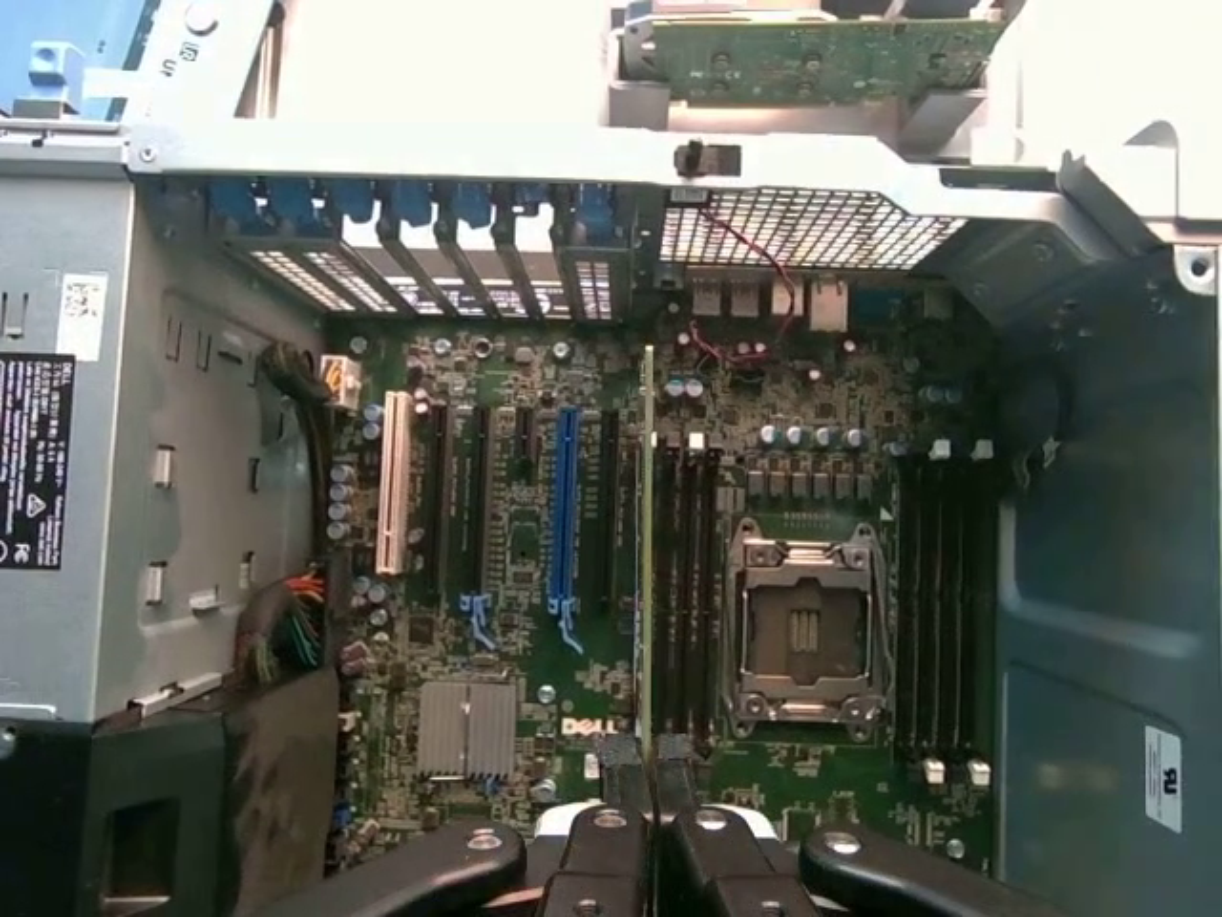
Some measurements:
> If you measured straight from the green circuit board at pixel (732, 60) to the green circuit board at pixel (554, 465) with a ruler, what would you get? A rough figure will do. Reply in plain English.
The green circuit board at pixel (554, 465) lies at a distance from the green circuit board at pixel (732, 60) of about 8 inches.
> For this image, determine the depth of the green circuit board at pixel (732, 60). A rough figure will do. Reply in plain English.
From where the picture was taken, the green circuit board at pixel (732, 60) is about 13 inches away.
